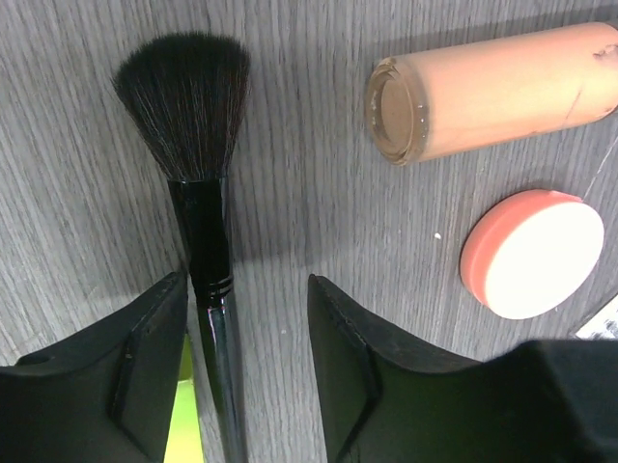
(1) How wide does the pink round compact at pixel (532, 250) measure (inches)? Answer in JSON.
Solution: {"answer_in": 2.1}
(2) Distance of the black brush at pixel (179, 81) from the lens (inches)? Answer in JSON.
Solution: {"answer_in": 4.6}
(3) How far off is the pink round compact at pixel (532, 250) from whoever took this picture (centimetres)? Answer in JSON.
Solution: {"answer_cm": 16.3}
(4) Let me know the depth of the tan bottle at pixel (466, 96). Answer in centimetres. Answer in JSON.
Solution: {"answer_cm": 11.5}
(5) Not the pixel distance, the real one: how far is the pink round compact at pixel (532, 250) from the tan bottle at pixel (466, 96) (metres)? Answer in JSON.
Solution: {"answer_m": 0.082}
